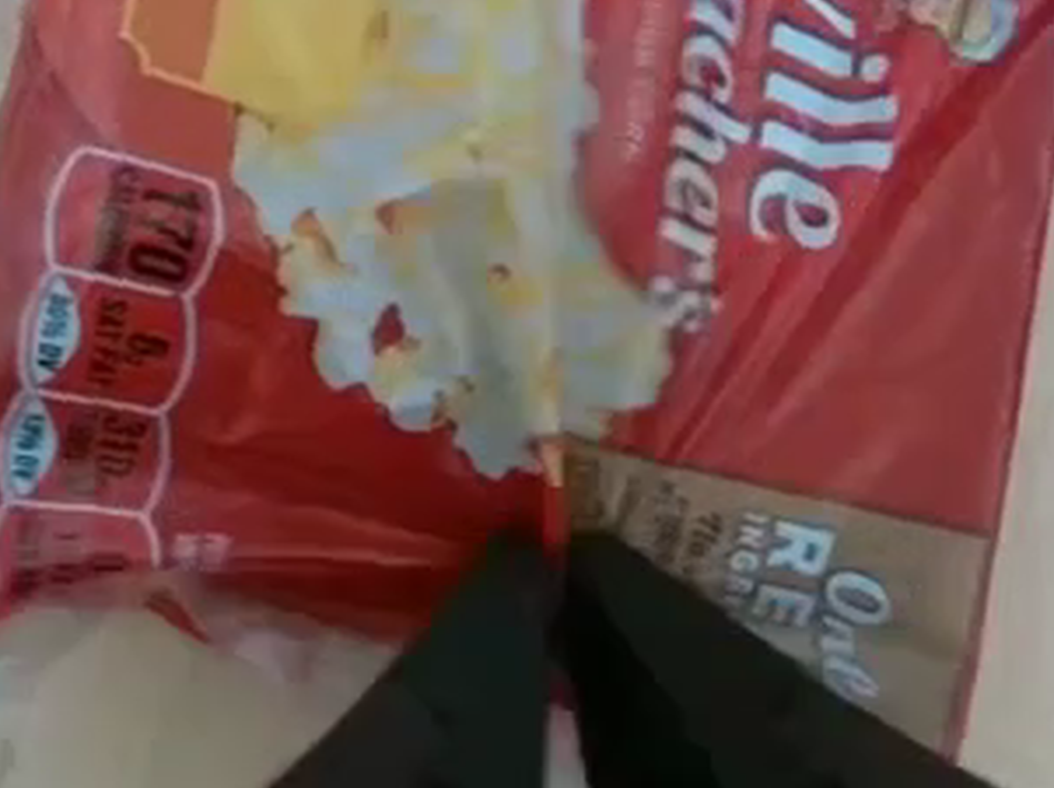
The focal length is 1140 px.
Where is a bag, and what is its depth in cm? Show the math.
Position in the image: (512, 204)
Opposite edges: (0, 126), (1041, 240)
Size in pixels = sqrt((1041 - 0)^2 + (240 - 126)^2) = 1047 px
Physical size: about 9.0 cm
Distance from the camera = focal length * physical size / size in pixels = 1140 * 9.0 / 1047 = 9.8 cm
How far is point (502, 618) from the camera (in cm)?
8.5
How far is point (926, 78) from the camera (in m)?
0.101
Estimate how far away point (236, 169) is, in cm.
9.2
